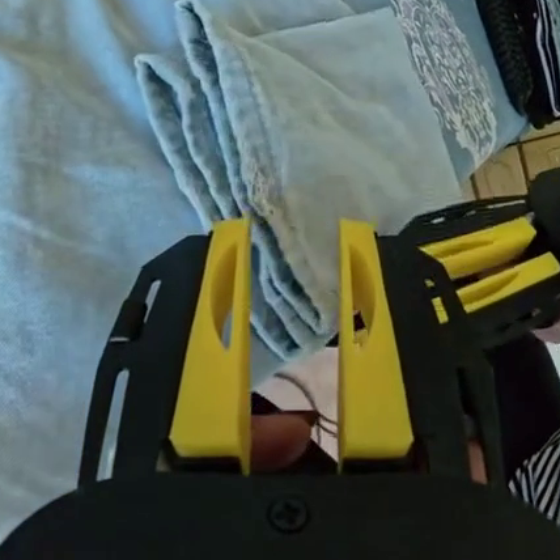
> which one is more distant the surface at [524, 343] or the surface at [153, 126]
surface at [524, 343]
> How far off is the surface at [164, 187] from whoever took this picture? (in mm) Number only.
240
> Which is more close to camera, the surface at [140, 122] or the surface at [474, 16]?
surface at [140, 122]
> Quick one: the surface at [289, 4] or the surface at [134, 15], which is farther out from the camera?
surface at [289, 4]
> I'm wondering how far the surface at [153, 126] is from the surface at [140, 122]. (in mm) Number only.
13
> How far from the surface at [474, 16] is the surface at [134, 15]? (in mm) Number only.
1156
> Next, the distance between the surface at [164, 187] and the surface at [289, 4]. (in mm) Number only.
232
